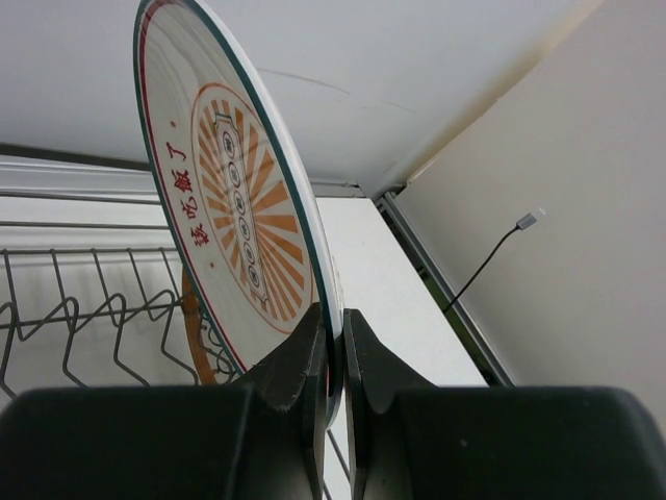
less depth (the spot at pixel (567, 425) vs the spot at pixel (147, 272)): the spot at pixel (567, 425)
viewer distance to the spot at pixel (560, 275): 30.7 inches
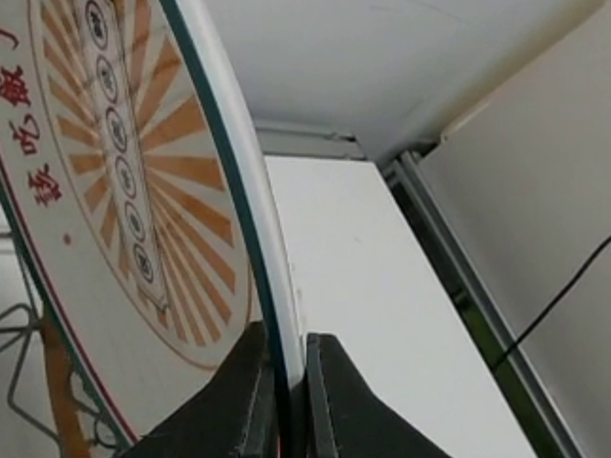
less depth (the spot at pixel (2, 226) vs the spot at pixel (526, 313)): the spot at pixel (2, 226)
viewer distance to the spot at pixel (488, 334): 37.7 inches
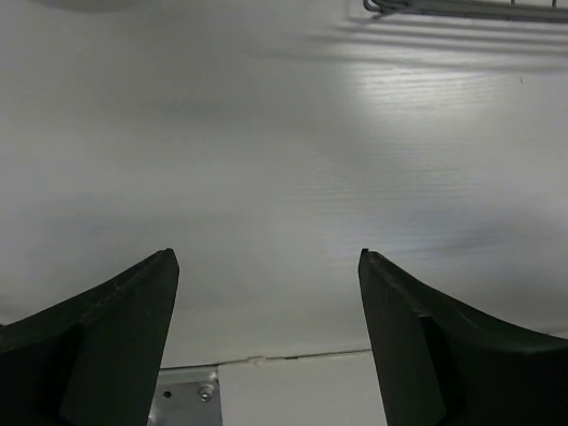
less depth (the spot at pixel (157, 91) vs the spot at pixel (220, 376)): the spot at pixel (157, 91)
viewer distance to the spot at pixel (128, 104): 11.4 inches
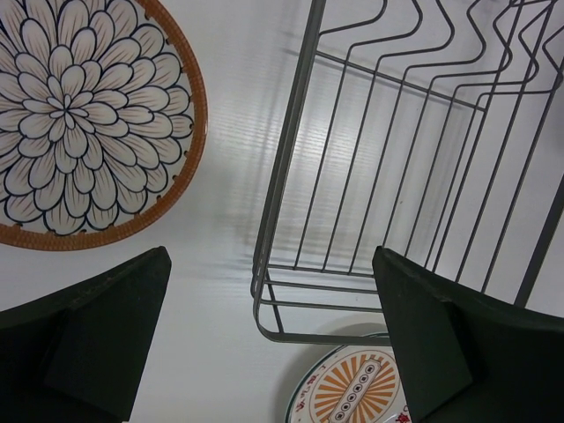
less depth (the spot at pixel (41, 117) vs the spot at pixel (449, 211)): the spot at pixel (41, 117)
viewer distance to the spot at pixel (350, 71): 12.6 inches
